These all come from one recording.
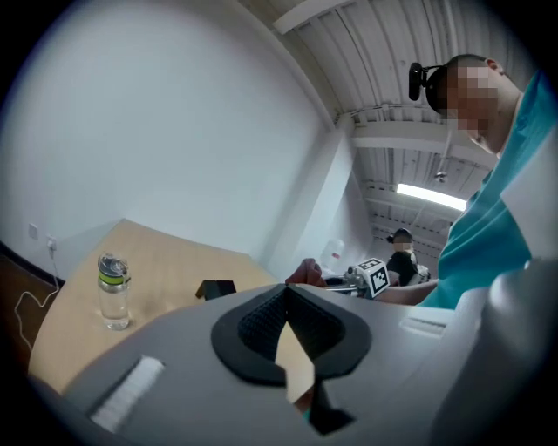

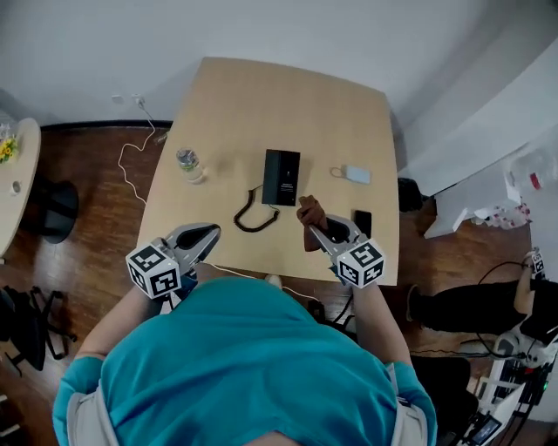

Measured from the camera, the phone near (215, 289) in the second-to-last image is 0.37 m away.
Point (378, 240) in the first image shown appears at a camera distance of 4.37 m.
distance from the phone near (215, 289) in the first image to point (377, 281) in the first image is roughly 0.46 m
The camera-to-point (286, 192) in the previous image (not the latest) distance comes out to 1.34 m.
